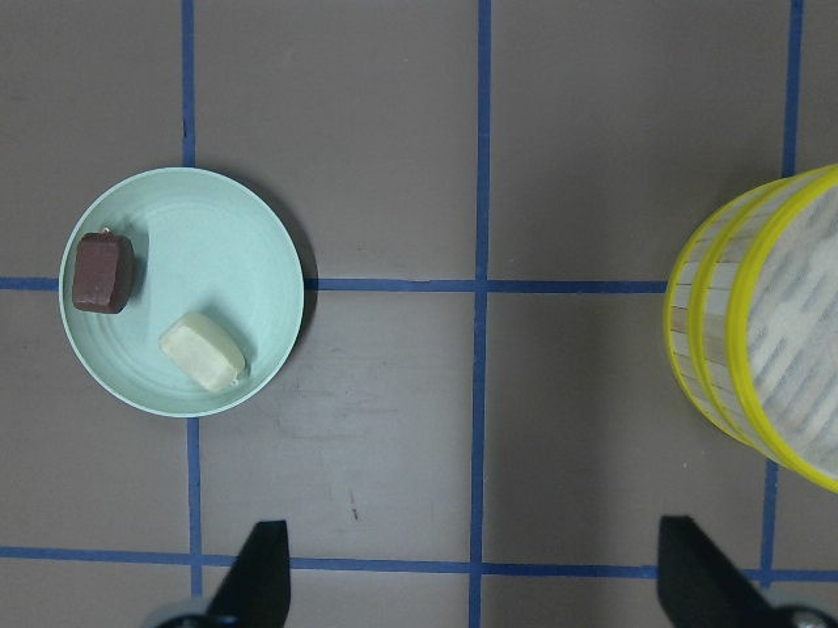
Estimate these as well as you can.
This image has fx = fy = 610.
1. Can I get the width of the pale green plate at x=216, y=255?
Around 19.7 centimeters, I'd say.
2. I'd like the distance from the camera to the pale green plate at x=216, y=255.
50.1 centimeters.
